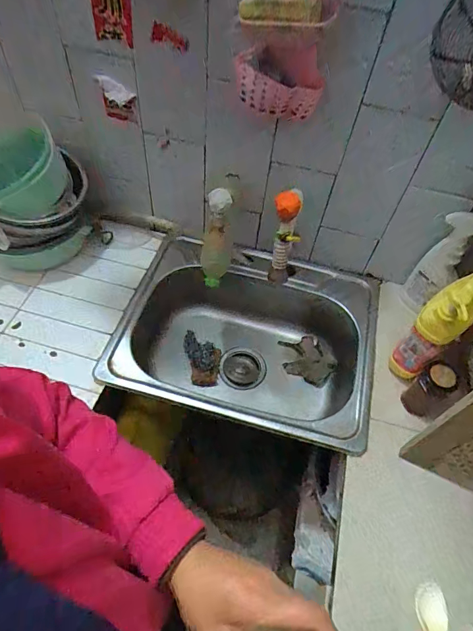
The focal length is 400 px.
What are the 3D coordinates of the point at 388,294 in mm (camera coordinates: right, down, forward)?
(334, -47, 886)

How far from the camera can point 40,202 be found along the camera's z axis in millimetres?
723

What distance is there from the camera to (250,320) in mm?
969

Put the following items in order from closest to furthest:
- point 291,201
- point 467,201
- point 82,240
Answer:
1. point 291,201
2. point 467,201
3. point 82,240

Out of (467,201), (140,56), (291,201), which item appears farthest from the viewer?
(467,201)

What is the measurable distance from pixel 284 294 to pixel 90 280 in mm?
431

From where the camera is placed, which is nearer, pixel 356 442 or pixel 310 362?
pixel 356 442

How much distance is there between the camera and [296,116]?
0.660 metres

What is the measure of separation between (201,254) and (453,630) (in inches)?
30.35

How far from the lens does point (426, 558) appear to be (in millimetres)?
619

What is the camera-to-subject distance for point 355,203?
80.8 centimetres

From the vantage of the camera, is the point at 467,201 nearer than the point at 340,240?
Yes

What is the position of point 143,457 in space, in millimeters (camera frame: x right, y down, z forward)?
(-95, 145, 411)

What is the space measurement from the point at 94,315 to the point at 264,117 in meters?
0.491

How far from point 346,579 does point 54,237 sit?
2.559 feet

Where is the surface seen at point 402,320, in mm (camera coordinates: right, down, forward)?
(361, 11, 874)

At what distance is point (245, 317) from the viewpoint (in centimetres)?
96.9

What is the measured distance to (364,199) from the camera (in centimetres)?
79.9

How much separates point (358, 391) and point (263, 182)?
0.457 meters

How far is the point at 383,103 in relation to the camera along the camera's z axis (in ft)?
2.144

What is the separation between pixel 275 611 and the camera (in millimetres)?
313

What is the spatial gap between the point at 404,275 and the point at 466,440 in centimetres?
65.2

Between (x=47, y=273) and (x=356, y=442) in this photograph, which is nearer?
(x=356, y=442)
